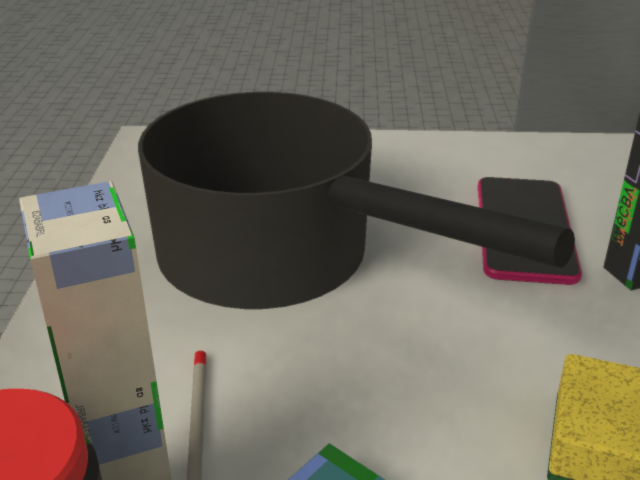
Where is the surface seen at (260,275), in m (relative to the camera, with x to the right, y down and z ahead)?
(-0.041, 0.024, 0.552)

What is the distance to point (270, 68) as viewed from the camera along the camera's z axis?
3450 millimetres

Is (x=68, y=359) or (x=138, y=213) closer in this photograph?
(x=68, y=359)

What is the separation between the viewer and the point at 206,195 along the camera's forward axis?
1.706ft

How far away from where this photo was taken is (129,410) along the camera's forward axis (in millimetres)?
351

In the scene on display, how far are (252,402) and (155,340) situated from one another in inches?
3.58

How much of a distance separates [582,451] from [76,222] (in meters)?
0.282

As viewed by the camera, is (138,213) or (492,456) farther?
(138,213)

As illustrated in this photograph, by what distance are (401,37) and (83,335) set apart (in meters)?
3.630

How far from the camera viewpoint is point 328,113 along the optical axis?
2.105 ft

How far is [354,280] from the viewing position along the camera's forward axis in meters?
0.598

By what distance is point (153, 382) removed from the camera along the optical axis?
34.8 centimetres

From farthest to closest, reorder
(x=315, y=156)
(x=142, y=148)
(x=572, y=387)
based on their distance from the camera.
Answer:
(x=315, y=156), (x=142, y=148), (x=572, y=387)

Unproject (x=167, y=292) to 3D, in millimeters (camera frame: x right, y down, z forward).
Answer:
(-112, 38, 586)

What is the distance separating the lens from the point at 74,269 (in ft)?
1.000

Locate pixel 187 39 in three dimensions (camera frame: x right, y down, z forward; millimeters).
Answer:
(-623, -942, 3760)

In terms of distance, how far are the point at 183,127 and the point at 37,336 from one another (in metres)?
0.200

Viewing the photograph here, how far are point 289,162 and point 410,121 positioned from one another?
2372 mm

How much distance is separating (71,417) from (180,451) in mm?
169

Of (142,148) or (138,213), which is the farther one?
(138,213)

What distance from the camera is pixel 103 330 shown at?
324 millimetres

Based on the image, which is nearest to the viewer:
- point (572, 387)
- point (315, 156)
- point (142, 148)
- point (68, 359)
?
point (68, 359)

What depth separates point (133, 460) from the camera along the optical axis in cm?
36.7
